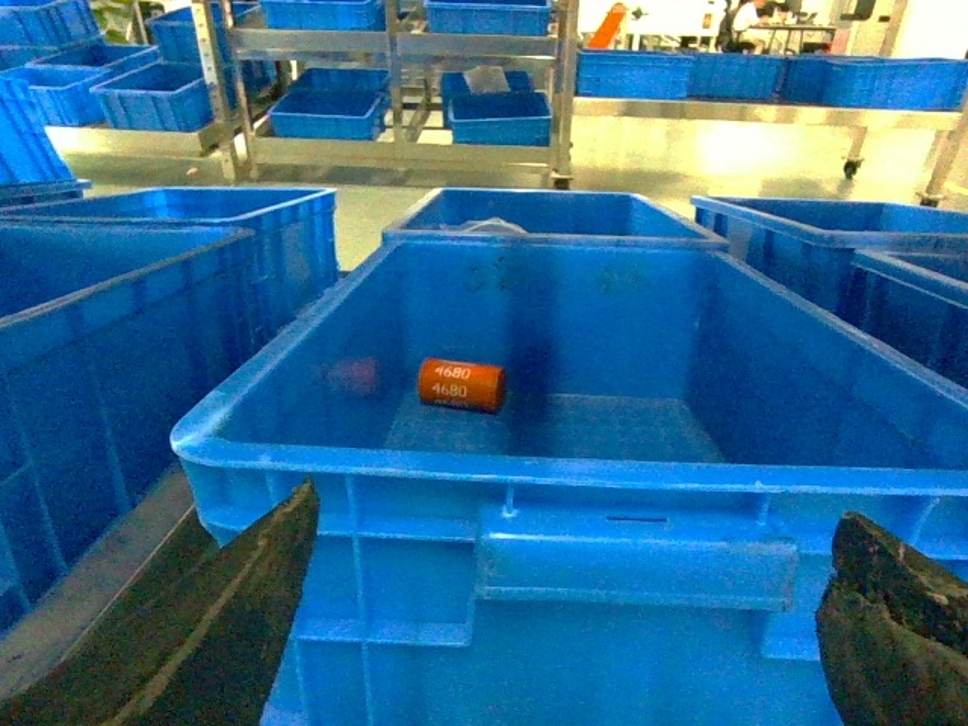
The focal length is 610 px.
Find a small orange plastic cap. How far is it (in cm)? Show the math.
Position in the image: (462, 386)
Edge pixels: (417, 379), (504, 391)
Apparent size = √((504 − 417)² + (391 − 379)²) = 88 px
Real size ≈ 8.6 cm
Depth = focal length × real size ÷ apparent size = 610 × 8.6 ÷ 88 = 59.6 cm
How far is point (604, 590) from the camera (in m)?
0.20
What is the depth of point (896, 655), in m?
0.07
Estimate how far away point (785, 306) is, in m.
0.42
